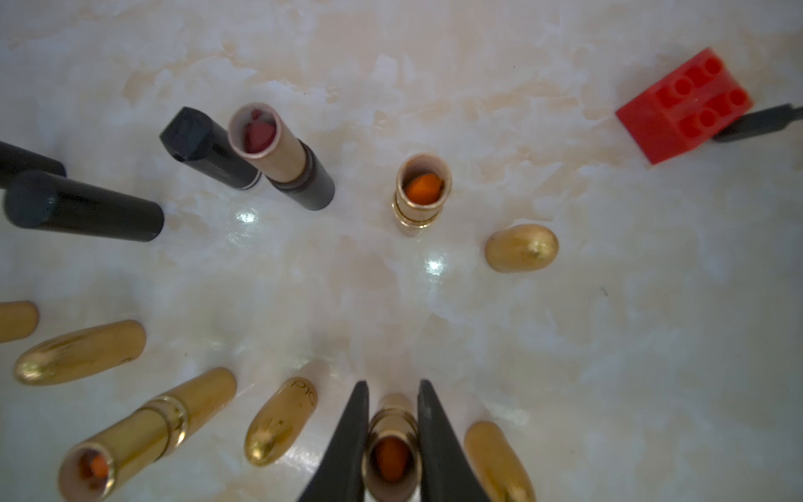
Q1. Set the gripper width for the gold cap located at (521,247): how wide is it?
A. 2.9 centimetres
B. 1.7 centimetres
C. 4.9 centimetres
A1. B

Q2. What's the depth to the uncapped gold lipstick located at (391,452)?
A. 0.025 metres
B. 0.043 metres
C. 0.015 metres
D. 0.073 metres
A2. D

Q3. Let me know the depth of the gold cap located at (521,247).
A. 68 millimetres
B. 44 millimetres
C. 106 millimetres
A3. C

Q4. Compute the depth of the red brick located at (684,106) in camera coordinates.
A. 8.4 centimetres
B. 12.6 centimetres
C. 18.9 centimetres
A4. B

